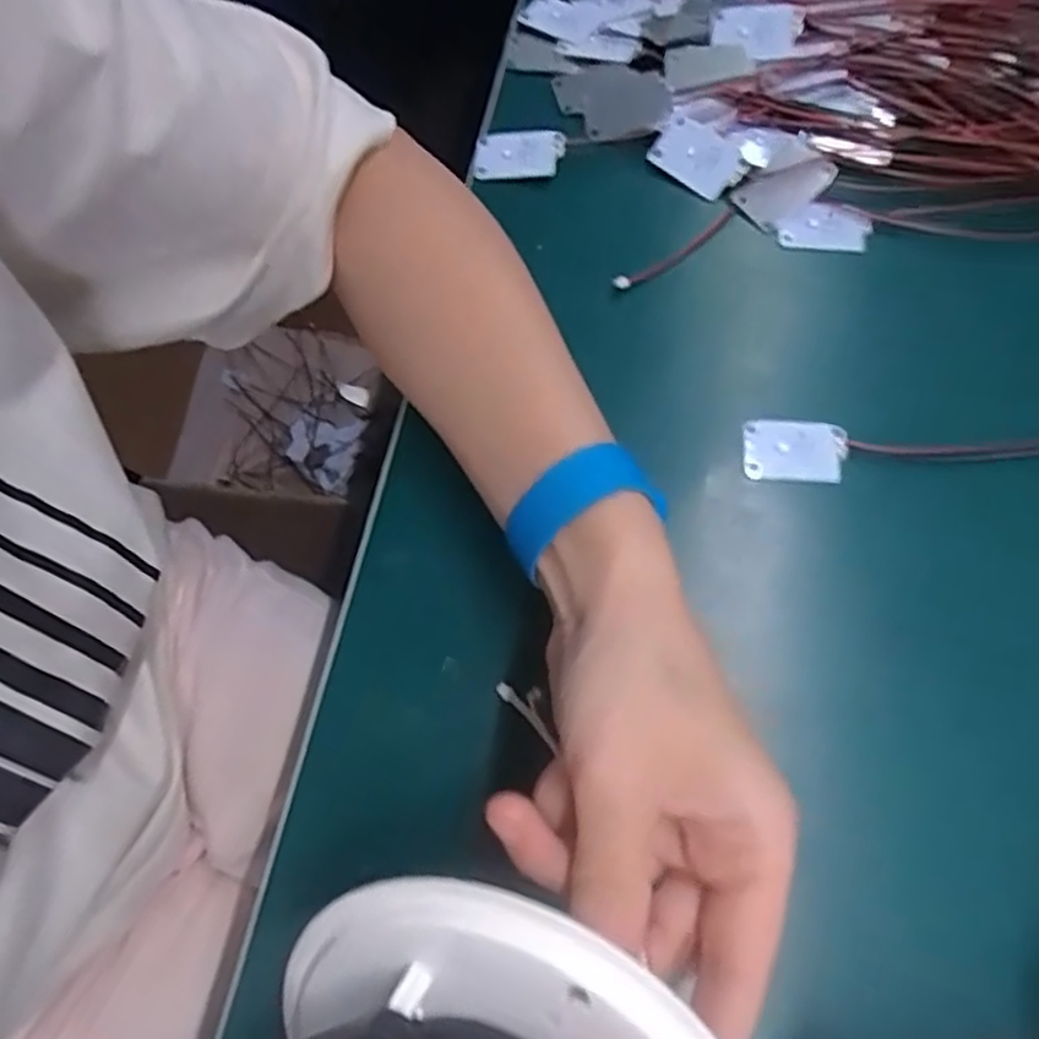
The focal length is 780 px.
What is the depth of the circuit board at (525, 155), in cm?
35.5
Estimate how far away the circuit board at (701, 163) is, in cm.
34.9
